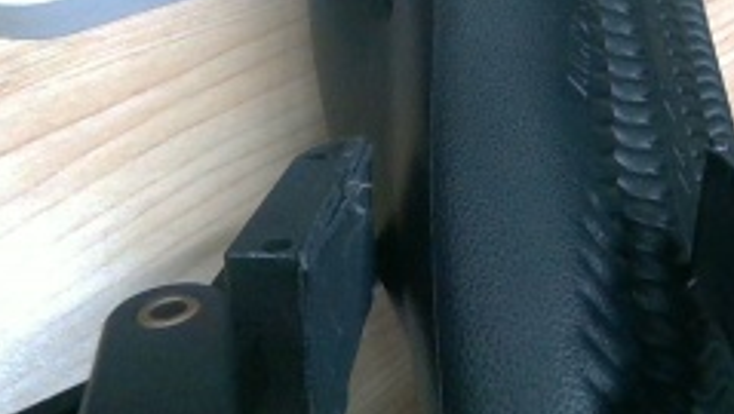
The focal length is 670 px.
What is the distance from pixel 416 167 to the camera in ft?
0.317

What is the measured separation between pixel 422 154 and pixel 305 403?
37 mm

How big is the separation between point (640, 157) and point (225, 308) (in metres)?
0.061

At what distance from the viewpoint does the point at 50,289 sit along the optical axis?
14.3 cm

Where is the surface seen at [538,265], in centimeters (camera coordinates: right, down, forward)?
(2.6, 0.9, 9.7)

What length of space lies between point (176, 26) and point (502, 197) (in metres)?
0.116

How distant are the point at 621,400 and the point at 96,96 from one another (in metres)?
0.137

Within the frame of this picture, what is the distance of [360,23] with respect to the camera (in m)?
0.129

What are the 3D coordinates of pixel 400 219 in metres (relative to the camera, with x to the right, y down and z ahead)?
(0.005, 0.002, 0.099)

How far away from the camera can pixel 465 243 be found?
0.289 ft

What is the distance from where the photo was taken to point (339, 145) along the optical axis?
0.100 metres

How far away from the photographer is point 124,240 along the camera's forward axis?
0.150 metres

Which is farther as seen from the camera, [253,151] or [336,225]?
[253,151]

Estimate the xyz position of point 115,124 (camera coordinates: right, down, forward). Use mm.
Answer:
(-57, -19, 162)

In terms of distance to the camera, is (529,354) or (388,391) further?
(388,391)

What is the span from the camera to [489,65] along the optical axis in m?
0.095

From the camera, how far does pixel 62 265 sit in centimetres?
14.6

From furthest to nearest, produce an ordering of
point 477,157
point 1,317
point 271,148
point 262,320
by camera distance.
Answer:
point 271,148 → point 1,317 → point 477,157 → point 262,320

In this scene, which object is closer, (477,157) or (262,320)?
(262,320)

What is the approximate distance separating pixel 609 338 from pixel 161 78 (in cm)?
12.9

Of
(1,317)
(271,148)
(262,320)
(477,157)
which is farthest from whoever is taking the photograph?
(271,148)

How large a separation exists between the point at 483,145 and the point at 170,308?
2.00 inches

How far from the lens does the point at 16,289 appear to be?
0.468 feet
